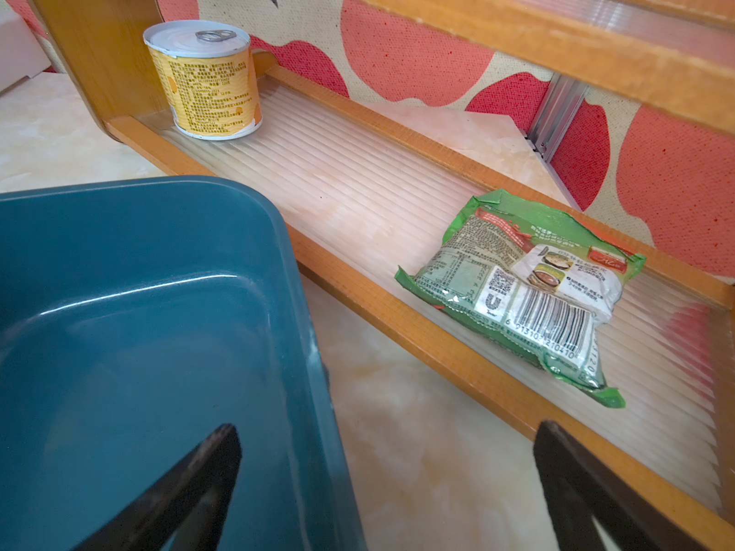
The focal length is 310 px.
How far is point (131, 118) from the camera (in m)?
0.263
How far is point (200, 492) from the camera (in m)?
0.078
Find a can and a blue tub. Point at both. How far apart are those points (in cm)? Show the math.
Can: pixel (203, 81), depth ≈ 23.8 cm
Blue tub: pixel (132, 187), depth ≈ 15.8 cm
Difference in the image plane ≈ 9.5 cm
Depth difference = 23.8 − 15.8 = 8.0 cm
Total distance = √(difference in the image plane² + depth difference²) = √(9.5² + 8.0²) = 12.4 cm
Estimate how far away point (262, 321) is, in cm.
18.7
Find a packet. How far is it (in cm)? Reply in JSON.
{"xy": [527, 290], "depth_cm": 17.0}
